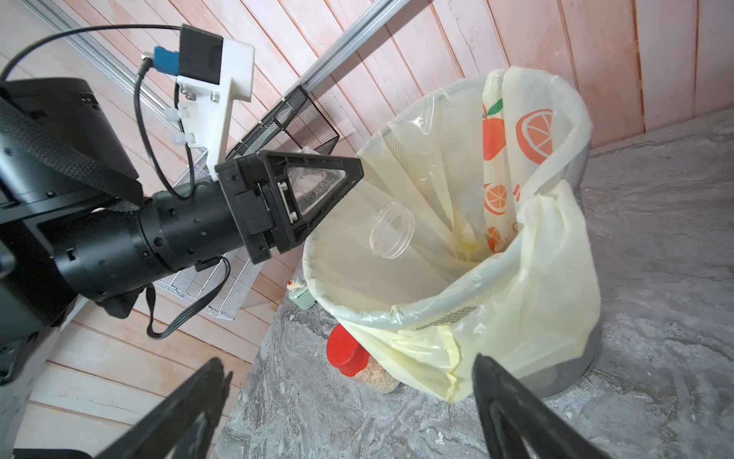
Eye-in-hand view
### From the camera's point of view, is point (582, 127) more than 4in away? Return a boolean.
True

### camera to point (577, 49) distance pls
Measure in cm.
Close to 39.0cm.

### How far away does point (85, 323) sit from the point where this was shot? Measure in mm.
Somewhere near 583mm.

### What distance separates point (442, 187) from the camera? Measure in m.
Roughly 0.363m.

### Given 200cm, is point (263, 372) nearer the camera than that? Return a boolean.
True

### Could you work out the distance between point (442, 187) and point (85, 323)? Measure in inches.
About 31.9in apart.

